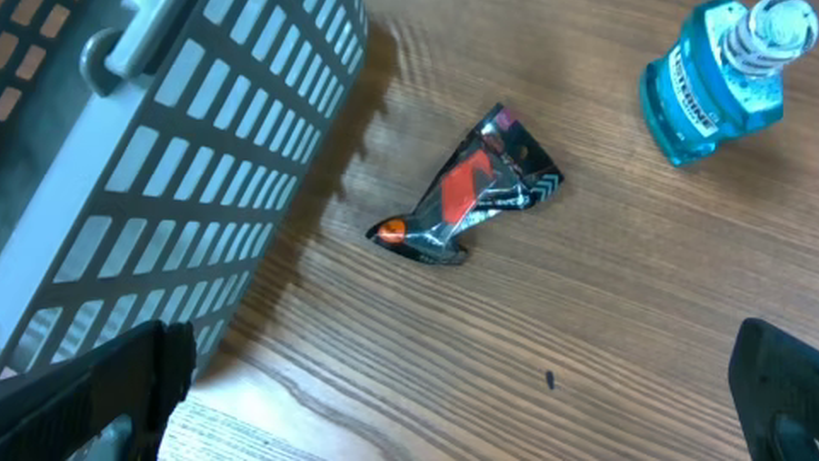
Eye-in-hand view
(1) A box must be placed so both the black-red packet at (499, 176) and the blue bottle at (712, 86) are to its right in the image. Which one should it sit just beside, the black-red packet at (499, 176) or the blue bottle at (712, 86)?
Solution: the black-red packet
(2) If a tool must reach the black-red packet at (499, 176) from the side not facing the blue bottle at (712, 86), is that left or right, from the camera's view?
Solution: left
